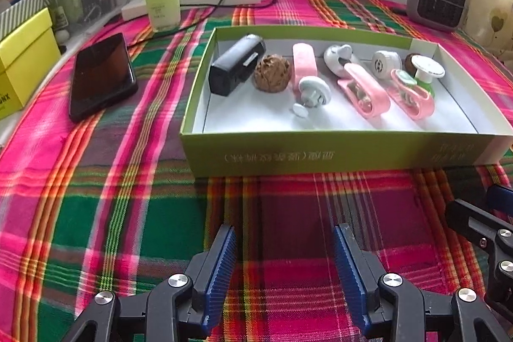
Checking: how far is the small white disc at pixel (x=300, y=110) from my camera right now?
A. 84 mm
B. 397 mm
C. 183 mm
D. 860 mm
C
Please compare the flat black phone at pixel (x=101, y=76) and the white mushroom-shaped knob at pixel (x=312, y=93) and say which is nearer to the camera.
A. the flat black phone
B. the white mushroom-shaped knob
B
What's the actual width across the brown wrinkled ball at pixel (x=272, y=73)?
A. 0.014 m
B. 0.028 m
B
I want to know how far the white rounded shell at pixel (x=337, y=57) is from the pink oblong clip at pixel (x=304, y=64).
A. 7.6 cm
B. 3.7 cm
B
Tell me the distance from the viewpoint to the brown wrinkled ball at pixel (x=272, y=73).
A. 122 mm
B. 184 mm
B
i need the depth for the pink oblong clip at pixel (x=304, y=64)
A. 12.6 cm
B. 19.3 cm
B
